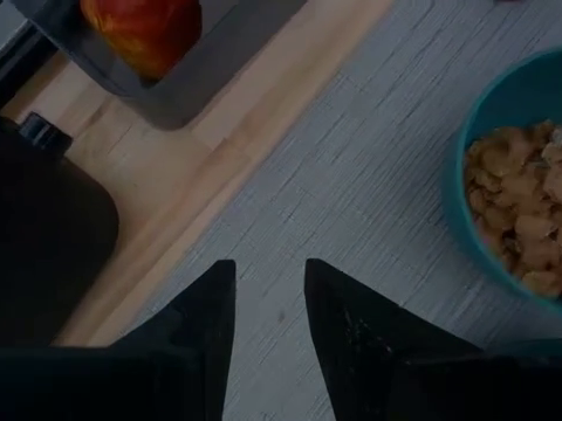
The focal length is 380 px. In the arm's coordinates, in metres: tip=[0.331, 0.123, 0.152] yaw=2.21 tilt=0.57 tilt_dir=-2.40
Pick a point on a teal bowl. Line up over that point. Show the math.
Teal bowl: pixel (556, 87)
Spot straight below the gripper: (274, 289)
Offset right in the picture ≈ 0.168 m
Offset up in the picture ≈ 0.116 m
Picture right, in the arm's axes = (cos(yaw), sin(yaw)) = (cos(2.21), sin(2.21)) = (-0.597, 0.803)
Picture up, in the arm's axes = (-sin(yaw), cos(yaw)) = (-0.803, -0.597)
Move = offset right × picture right + offset up × picture up = 0.168 × (-0.597, 0.803) + 0.116 × (-0.803, -0.597) = (-0.193, 0.066) m
Target = tip + move = (0.331, 0.123) + (-0.193, 0.066) = (0.138, 0.189) m
Length of the move = √((-0.193)² + 0.066²) = 0.204 m
Lined up to begin with (within 0.02 m)? 0.204 ≥ 0.02, so no
